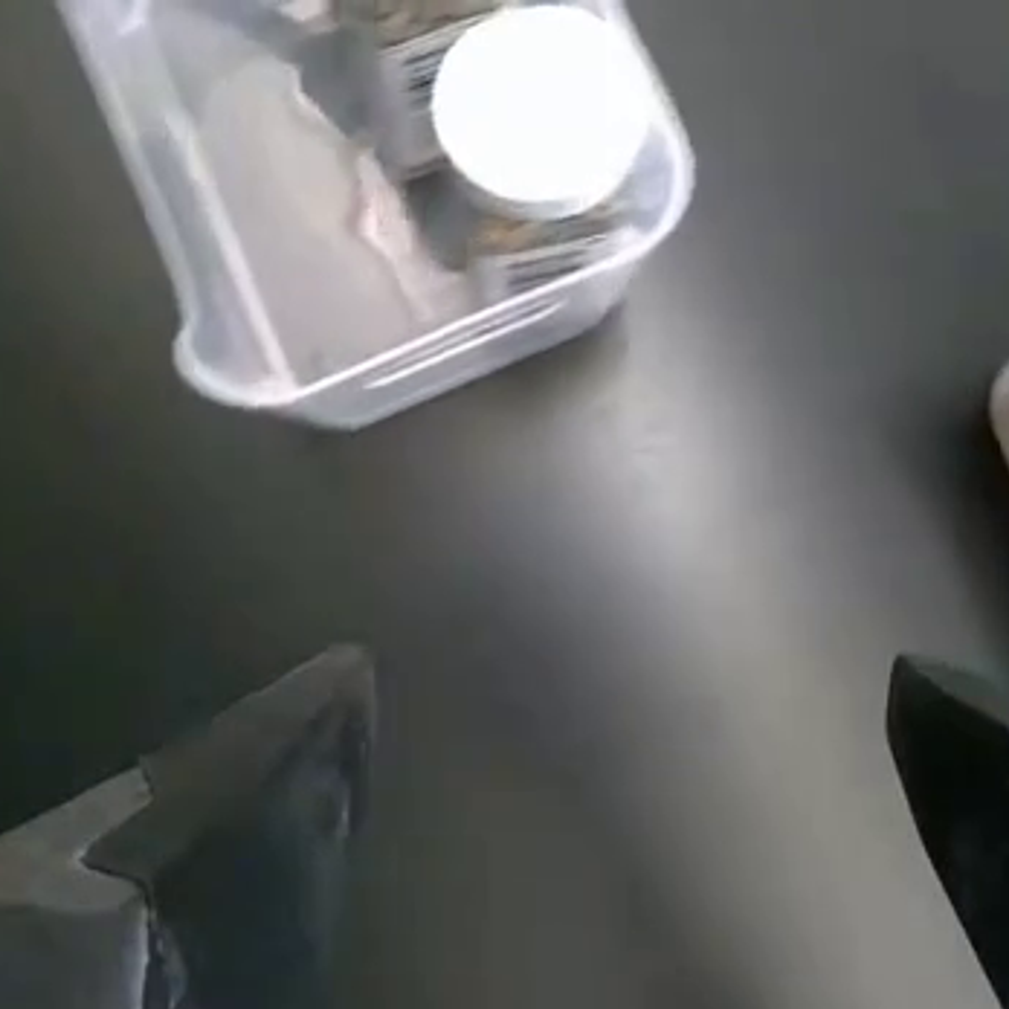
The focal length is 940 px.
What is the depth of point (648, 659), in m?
0.309
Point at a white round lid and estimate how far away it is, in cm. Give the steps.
Pixel: (540, 85)
Endpoints: (449, 158), (639, 63)
Apparent span = sqrt((639 - 449)**2 + (158 - 63)**2) = 212 px
Real span ~ 4.7 cm
Distance = focal length * real span / apparent span = 940 * 4.7 / 212 = 20.8 cm
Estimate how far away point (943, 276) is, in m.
0.323
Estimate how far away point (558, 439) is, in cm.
31.5
